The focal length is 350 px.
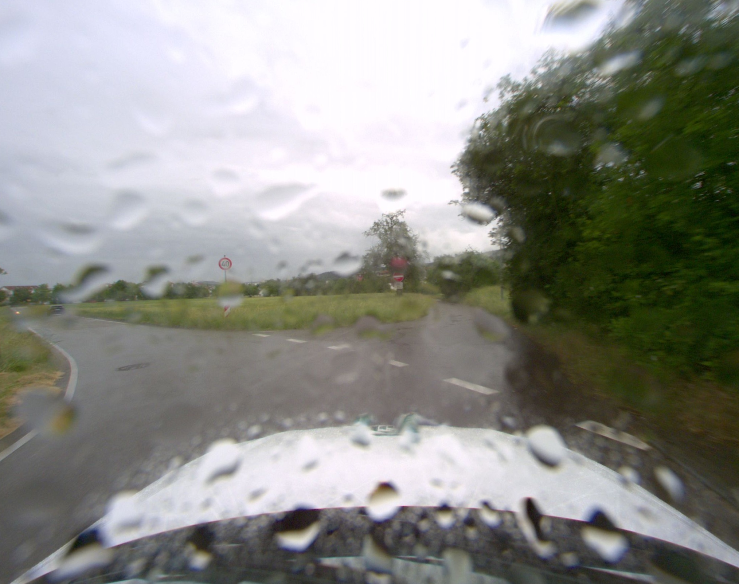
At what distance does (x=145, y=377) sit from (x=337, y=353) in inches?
157

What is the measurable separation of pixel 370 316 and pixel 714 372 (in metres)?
13.5

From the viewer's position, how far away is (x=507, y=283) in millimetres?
12023

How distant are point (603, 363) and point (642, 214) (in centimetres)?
226

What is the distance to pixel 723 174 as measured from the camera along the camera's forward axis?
369cm

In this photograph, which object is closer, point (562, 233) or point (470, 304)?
point (562, 233)

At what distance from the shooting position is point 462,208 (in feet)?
34.0

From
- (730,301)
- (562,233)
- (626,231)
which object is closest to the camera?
(730,301)

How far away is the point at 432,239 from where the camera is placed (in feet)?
63.3

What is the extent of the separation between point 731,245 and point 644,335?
1408 mm

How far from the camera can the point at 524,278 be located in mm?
9765

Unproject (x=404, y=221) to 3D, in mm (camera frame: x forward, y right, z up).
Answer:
(39422, 3955, 7788)

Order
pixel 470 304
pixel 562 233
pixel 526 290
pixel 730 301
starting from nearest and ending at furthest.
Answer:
pixel 730 301
pixel 562 233
pixel 526 290
pixel 470 304

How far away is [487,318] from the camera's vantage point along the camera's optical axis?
1599 centimetres

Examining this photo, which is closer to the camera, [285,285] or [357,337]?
[357,337]

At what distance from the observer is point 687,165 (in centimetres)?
359

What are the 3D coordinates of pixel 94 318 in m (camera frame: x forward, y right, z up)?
(34.15, -25.80, -2.48)

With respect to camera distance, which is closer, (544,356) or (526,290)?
(544,356)

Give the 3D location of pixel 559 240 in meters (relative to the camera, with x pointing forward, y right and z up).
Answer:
(7.18, 3.94, 1.05)

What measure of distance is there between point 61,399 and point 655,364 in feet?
29.5

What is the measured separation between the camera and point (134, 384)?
6.68 meters

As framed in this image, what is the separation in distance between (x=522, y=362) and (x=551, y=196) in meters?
3.55

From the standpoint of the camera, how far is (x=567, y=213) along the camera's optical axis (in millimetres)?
7184
